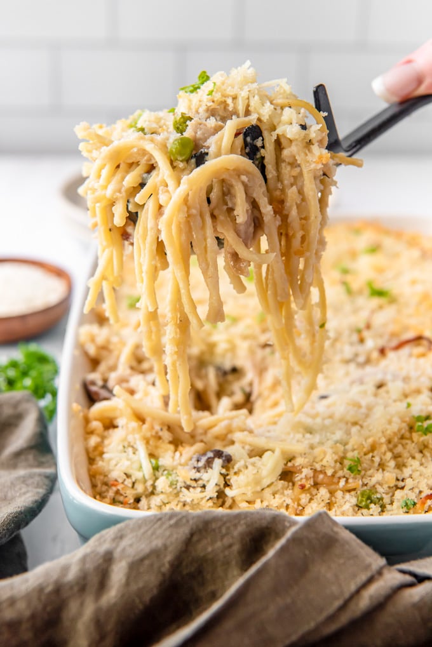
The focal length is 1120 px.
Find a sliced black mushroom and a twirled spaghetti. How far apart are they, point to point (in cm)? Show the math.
Sliced black mushroom: pixel (255, 146), depth ~ 52.6 cm
Twirled spaghetti: pixel (213, 200), depth ~ 52.1 cm
Offset in the image plane ~ 3.2 cm
Depth offset = 52.6 - 52.1 = 0.5 cm
Total distance = sqrt(offset in the image plane**2 + depth offset**2) = sqrt(3.2**2 + 0.5**2) = 3.2 cm
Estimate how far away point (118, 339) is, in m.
0.634
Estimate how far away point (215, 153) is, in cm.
51.5
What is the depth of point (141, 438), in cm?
55.5
